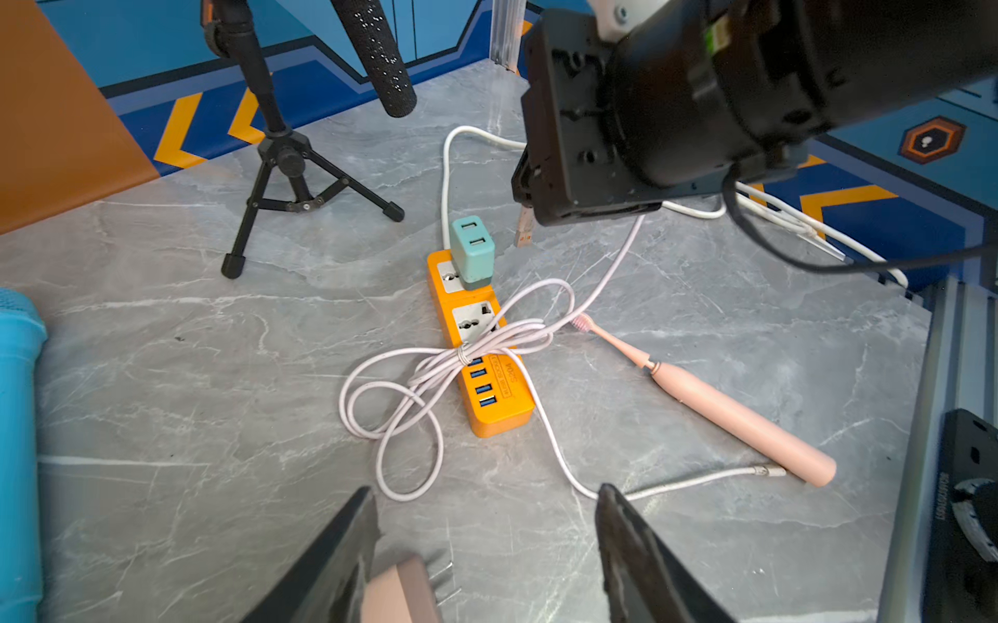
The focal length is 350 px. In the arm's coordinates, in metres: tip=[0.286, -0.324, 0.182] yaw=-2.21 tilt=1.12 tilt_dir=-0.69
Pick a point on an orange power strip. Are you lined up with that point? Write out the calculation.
Orange power strip: pixel (494, 416)
Going straight down, the gripper lands at: (460, 553)
Offset right in the picture ≈ 0.020 m
Offset up in the picture ≈ 0.074 m
Picture right, in the arm's axes = (cos(yaw), sin(yaw)) = (cos(-2.21), sin(-2.21)) = (-0.597, -0.803)
Picture up, in the arm's axes = (-sin(yaw), cos(yaw)) = (0.803, -0.597)
Move = offset right × picture right + offset up × picture up = 0.020 × (-0.597, -0.803) + 0.074 × (0.803, -0.597) = (0.047, -0.060) m
Goal = tip + move = (0.286, -0.324) + (0.047, -0.060) = (0.333, -0.384) m
Distance to move = √(0.047² + (-0.060)²) = 0.076 m
Lined up (within 0.02 m)? 0.076 ≥ 0.02, so no
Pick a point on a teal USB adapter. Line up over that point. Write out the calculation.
Teal USB adapter: pixel (473, 251)
Going straight down, the gripper lands at: (460, 553)
Offset right in the picture ≈ -0.002 m
Offset up in the picture ≈ 0.179 m
Picture right, in the arm's axes = (cos(yaw), sin(yaw)) = (cos(-2.21), sin(-2.21)) = (-0.597, -0.803)
Picture up, in the arm's axes = (-sin(yaw), cos(yaw)) = (0.803, -0.597)
Move = offset right × picture right + offset up × picture up = -0.002 × (-0.597, -0.803) + 0.179 × (0.803, -0.597) = (0.145, -0.105) m
Goal = tip + move = (0.286, -0.324) + (0.145, -0.105) = (0.431, -0.429) m
Distance to move = √(0.145² + (-0.105)²) = 0.179 m
Already lined up (within 0.02 m)? 0.179 ≥ 0.02, so no
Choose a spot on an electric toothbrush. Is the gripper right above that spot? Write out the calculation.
Electric toothbrush: pixel (702, 398)
Going straight down, the gripper lands at: (460, 553)
Offset right in the picture ≈ 0.193 m
Offset up in the picture ≈ 0.097 m
Picture right, in the arm's axes = (cos(yaw), sin(yaw)) = (cos(-2.21), sin(-2.21)) = (-0.597, -0.803)
Picture up, in the arm's axes = (-sin(yaw), cos(yaw)) = (0.803, -0.597)
Move = offset right × picture right + offset up × picture up = 0.193 × (-0.597, -0.803) + 0.097 × (0.803, -0.597) = (-0.037, -0.213) m
Goal = tip + move = (0.286, -0.324) + (-0.037, -0.213) = (0.249, -0.537) m
Distance to move = √((-0.037)² + (-0.213)²) = 0.216 m
Lined up (within 0.02 m)? 0.216 ≥ 0.02, so no
